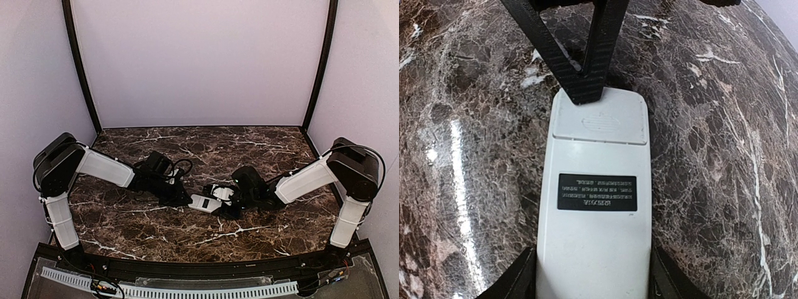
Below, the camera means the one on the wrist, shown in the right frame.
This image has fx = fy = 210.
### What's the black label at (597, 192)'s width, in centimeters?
1.7 cm

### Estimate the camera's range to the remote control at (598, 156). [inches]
4.1 in

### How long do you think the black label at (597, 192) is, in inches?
1.5 in

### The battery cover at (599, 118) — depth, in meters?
0.111 m

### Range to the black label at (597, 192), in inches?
3.8 in

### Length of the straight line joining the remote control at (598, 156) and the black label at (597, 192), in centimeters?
1.8 cm

